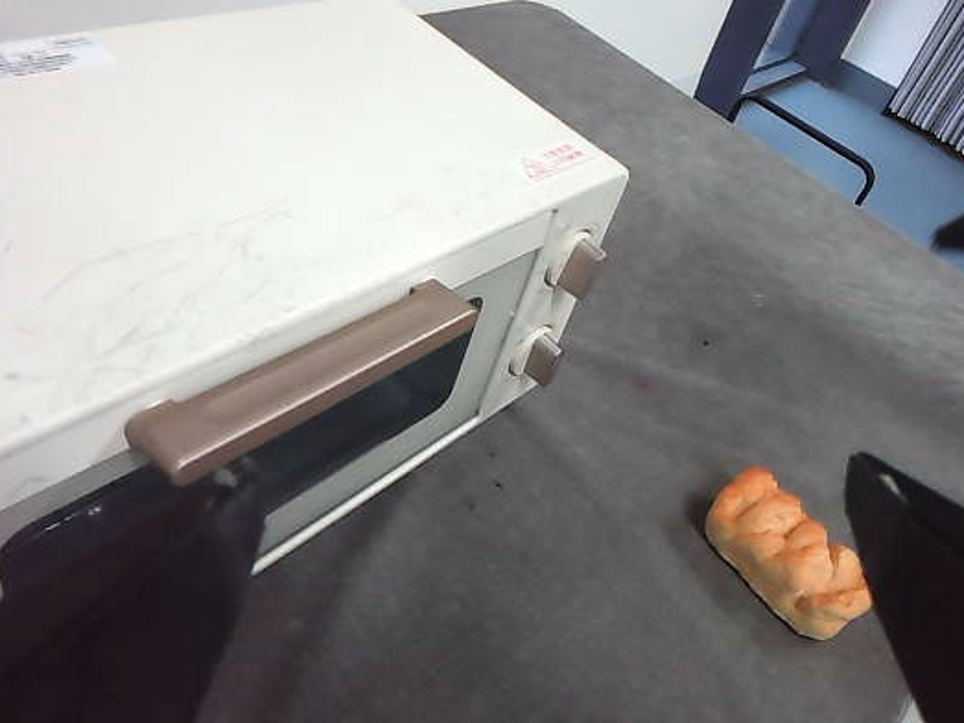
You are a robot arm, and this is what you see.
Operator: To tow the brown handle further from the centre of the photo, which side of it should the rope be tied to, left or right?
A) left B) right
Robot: A)
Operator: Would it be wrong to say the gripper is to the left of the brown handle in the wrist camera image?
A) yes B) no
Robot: A)
